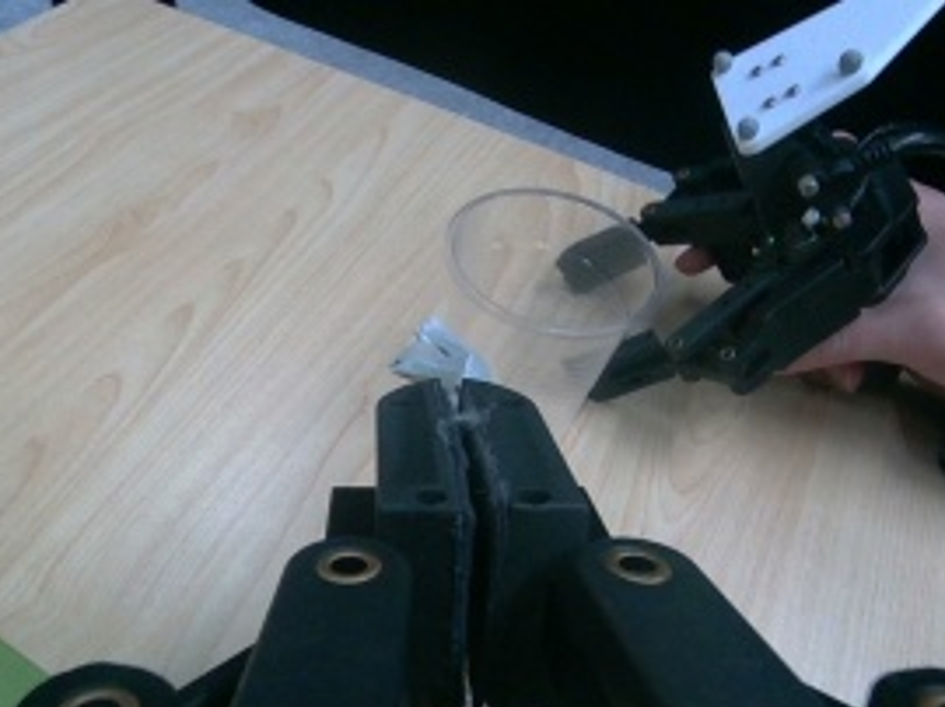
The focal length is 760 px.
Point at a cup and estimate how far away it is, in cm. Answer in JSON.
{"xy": [554, 264], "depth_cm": 27.6}
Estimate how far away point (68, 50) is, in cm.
47.1
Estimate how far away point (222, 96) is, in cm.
45.2
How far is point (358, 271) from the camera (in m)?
0.368
